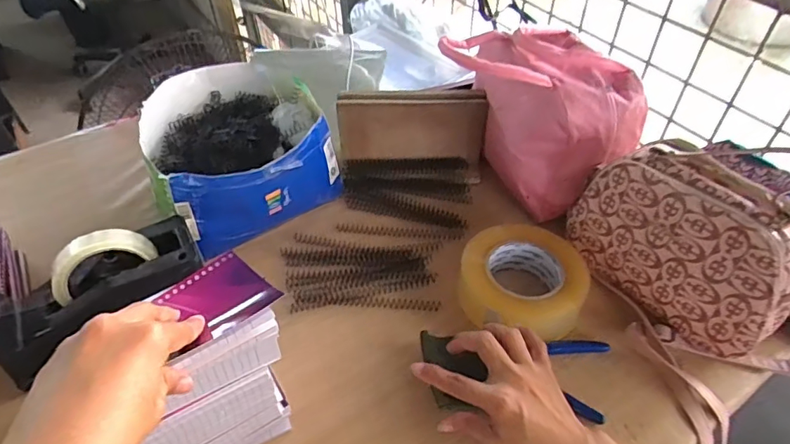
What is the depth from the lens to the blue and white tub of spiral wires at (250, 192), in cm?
64.7
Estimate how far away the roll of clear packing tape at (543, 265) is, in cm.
54.5
